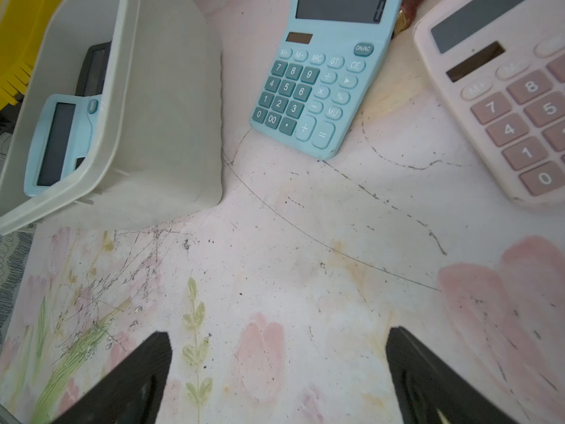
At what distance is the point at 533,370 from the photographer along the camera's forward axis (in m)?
0.144

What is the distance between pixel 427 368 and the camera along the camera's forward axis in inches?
2.91

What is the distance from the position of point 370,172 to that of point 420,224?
2.22 inches

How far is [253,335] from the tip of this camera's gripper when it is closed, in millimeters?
149

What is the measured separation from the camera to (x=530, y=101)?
0.508ft

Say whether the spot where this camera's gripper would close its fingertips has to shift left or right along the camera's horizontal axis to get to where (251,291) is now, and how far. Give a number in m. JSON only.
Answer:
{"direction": "left", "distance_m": 0.030}

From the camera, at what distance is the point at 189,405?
0.807ft

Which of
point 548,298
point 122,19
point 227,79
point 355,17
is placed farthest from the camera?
point 227,79

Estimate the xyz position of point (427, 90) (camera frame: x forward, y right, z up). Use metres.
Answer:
(0.204, 0.123, 0.097)

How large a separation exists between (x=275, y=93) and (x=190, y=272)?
219 millimetres

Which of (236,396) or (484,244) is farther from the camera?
(236,396)

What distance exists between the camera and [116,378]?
6.8 cm

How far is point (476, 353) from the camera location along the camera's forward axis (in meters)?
0.156

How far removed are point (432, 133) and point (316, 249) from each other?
0.429 ft

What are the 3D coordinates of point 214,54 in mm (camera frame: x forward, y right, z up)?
(320, -95, 202)

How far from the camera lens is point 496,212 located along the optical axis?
0.167m

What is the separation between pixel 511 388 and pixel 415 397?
0.116 metres

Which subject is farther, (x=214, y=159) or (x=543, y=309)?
(x=214, y=159)

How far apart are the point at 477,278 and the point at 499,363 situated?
0.047 meters

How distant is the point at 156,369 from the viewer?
0.086m

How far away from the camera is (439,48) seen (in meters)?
0.175

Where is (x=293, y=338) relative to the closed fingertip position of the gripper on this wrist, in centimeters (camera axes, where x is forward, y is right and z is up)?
(11.5, 1.1, -5.5)

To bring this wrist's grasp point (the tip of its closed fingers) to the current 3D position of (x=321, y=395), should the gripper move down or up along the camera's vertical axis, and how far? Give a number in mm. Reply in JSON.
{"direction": "down", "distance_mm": 86}

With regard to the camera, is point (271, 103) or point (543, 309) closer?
point (543, 309)

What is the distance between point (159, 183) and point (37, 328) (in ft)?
1.594

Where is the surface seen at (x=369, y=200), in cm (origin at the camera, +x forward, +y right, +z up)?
(20.6, 7.5, 0.9)

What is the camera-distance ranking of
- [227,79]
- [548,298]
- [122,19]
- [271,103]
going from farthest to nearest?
[227,79] → [271,103] → [122,19] → [548,298]
